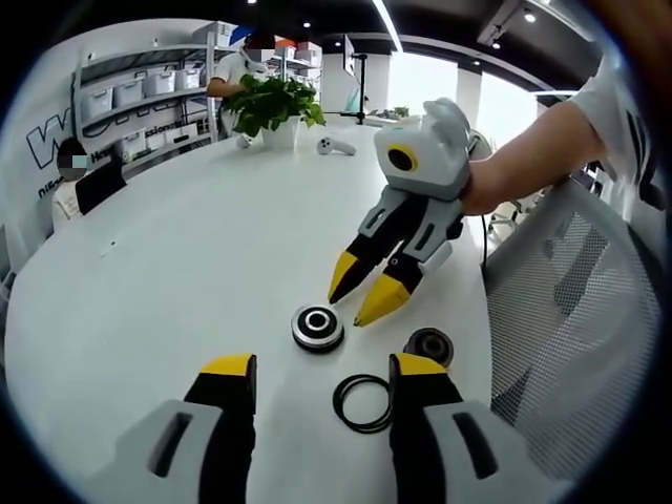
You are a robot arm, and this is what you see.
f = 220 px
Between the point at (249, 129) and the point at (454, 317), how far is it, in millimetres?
about 787 millimeters
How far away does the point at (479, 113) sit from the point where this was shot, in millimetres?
about 3356 millimeters
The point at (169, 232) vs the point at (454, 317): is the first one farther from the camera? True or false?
true
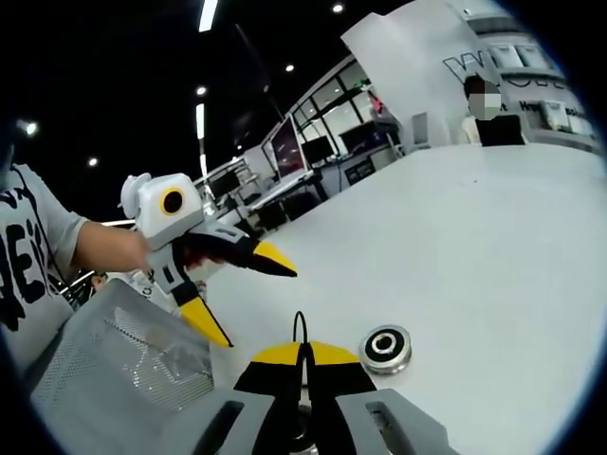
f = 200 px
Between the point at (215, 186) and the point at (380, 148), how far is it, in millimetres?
about 2647 millimeters
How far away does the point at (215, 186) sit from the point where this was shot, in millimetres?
about 3116 millimeters
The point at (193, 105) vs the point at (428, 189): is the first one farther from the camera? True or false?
true
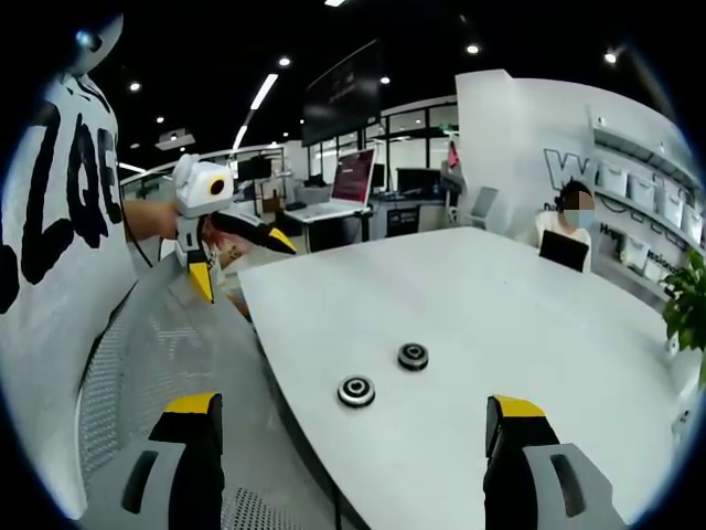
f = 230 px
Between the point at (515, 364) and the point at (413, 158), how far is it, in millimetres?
about 3831 millimeters
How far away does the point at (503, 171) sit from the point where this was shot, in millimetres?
about 1826 millimeters
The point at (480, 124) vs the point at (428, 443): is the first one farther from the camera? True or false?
true
